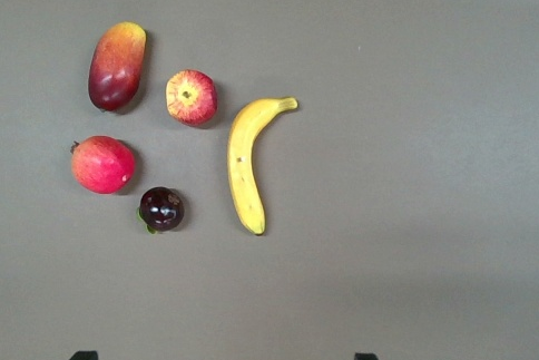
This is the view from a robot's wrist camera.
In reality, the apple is 6.3 cm wide.
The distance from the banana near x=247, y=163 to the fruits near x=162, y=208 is 12.9 cm.
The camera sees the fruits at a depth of 57.4 cm.
